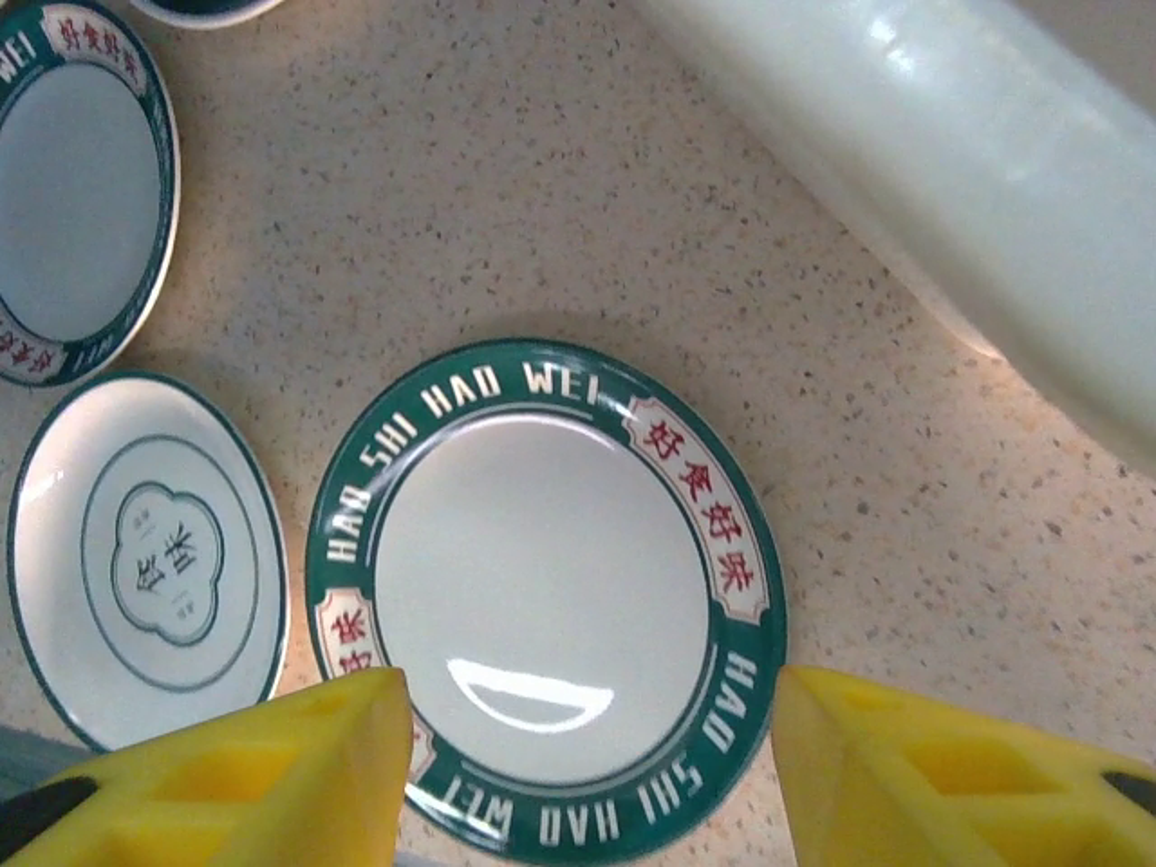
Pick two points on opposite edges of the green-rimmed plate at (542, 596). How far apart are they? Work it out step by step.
True size ≈ 17.7 cm
Opposite edges: (403, 377), (698, 823)
Apparent size = sqrt((698 - 403)^2 + (823 - 377)^2) = 535 px
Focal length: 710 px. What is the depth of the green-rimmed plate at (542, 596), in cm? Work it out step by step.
Depth = focal length * true size / apparent size = 710 * 17.7 / 535 = 23.5 cm
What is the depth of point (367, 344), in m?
0.282
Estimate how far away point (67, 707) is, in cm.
33.1
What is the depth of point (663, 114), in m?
0.234
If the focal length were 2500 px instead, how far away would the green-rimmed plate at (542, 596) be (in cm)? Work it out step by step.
Depth = focal length * true size / apparent size = 2500 * 17.7 / 535 = 82.7 cm
